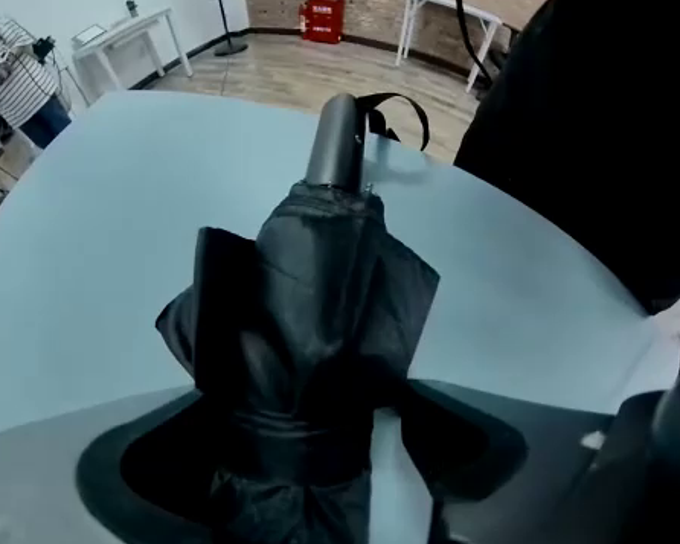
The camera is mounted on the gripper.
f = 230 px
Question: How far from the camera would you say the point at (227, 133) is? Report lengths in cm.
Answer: around 18 cm

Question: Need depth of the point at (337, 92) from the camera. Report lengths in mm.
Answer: around 1551 mm

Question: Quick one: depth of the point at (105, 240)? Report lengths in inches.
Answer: around 5 in

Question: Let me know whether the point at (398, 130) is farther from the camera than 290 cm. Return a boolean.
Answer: false

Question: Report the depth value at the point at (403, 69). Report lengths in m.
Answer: around 1.86 m

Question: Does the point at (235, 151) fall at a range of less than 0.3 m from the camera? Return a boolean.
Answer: true

